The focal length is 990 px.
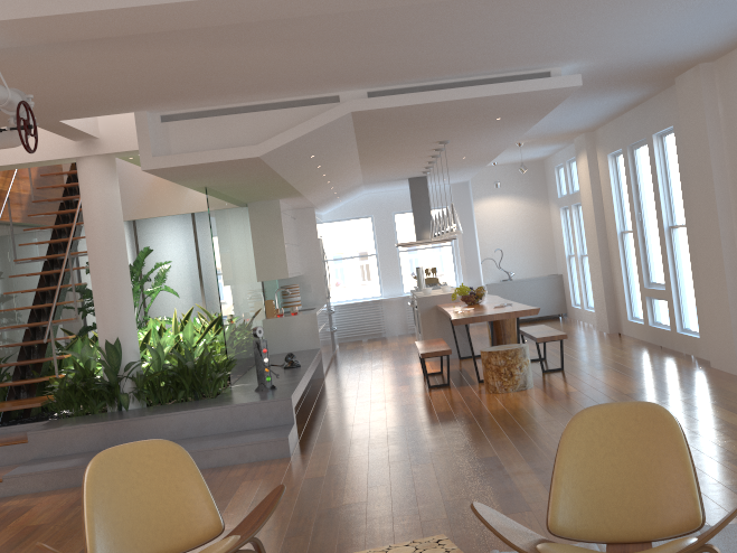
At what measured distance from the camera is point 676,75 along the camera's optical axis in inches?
347

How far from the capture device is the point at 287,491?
6.36 m

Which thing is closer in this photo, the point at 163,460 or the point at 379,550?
the point at 379,550

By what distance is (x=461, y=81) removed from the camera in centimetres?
770

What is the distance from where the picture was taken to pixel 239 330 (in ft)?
34.5

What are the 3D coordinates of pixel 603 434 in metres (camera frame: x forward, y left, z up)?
(3.67, -0.88, -0.59)

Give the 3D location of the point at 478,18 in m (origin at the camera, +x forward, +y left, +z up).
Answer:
(5.71, -0.64, 1.50)

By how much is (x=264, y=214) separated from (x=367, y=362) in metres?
2.62

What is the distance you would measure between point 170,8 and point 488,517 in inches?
106

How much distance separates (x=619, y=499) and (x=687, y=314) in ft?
23.3

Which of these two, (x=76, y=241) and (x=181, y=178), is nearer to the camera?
(x=181, y=178)

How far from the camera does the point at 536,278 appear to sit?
54.3ft

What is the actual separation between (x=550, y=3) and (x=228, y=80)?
2.32 m

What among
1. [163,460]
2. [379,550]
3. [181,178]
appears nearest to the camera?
[379,550]

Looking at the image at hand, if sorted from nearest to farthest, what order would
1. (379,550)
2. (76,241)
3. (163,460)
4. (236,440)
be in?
(379,550), (163,460), (236,440), (76,241)

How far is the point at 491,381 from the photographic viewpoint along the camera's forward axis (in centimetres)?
924

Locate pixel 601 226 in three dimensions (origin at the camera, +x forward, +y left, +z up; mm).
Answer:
(13033, -3103, 663)

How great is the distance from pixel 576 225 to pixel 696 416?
8441mm

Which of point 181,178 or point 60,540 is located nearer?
point 60,540

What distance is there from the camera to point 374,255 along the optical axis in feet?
57.8

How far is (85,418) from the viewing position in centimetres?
856

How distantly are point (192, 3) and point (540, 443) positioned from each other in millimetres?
3791

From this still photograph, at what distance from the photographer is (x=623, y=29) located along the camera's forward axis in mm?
6489
